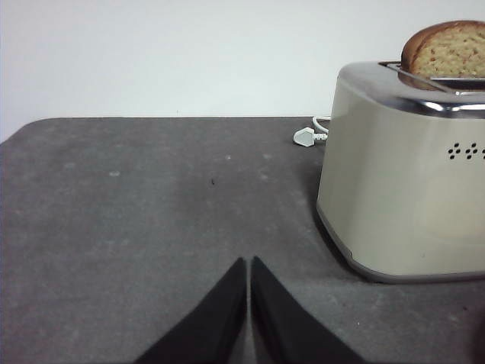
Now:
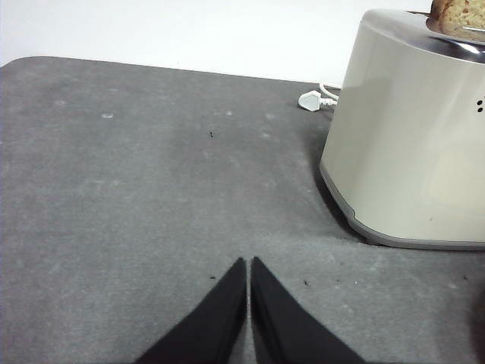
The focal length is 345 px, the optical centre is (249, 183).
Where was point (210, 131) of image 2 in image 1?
[212, 179]
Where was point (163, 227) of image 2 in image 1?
[172, 283]
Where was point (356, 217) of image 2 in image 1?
[353, 258]
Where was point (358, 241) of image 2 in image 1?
[359, 280]
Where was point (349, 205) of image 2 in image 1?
[346, 246]
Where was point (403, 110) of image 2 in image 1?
[382, 160]
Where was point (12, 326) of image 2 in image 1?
out of view
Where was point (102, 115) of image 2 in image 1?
[110, 173]
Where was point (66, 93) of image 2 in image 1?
[75, 154]
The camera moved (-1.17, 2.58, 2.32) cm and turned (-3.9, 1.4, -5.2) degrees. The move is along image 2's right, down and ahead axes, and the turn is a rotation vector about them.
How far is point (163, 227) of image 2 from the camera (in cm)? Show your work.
Match in image 1: (172, 283)
Lens distortion: small
With the camera's turn undone = (172, 283) rotated by (3.9, -1.4, 5.2) degrees = (157, 251)
Parallax in y = 251 - 227 = 24 px
Pixels from centre = 251 - 183 = 68 px
Depth = (focal length * move down - pixels from centre * move ahead) / parallax = (345 * 2.58 - 68 * 2.32) / 24 = (890.1 - 157.76) / 24 = 732.34 / 24 = 30.5 cm
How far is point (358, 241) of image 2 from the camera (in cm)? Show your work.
Match in image 1: (359, 280)
Lens distortion: small
With the camera's turn undone = (359, 280) rotated by (3.9, -1.4, 5.2) degrees = (340, 263)
Parallax in y = 263 - 241 = 22 px
Pixels from centre = 263 - 183 = 80 px
Depth = (focal length * move down - pixels from centre * move ahead) / parallax = (345 * 2.58 - 80 * 2.32) / 22 = (890.1 - 185.6) / 22 = 704.5 / 22 = 32.0 cm
